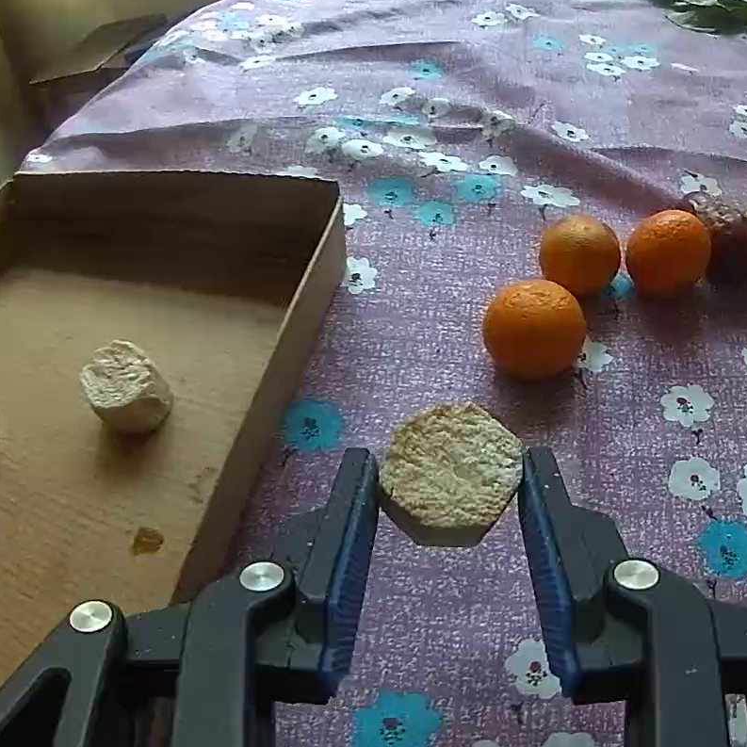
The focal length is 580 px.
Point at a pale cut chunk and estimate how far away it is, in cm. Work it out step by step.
Position in the image: (452, 466)
Endpoints: (402, 528), (494, 417)
Span in pixels = √((494 − 402)² + (528 − 417)²) = 144 px
Physical span ≈ 3.0 cm
Depth = focal length × physical span ÷ span in pixels = 580 × 3.0 ÷ 144 = 12.1 cm
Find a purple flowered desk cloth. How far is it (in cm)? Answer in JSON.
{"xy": [479, 92], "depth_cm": 34.4}
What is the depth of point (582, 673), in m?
0.065
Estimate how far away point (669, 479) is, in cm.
17.7
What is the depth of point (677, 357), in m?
0.210
